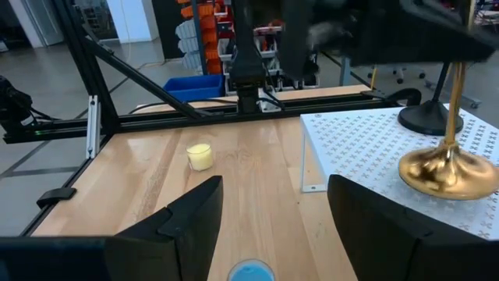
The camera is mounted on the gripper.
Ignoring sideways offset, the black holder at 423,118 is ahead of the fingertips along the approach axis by 19.5 cm.
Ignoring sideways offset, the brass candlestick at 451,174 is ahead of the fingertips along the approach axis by 7.9 cm.
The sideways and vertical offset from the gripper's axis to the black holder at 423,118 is 19.6 cm to the right and 2.3 cm down.
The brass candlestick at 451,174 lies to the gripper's right.
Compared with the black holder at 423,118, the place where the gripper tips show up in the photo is lower.
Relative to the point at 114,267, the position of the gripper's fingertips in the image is higher.
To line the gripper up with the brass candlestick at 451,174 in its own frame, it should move 14.6 cm to the right and 3.6 cm down.
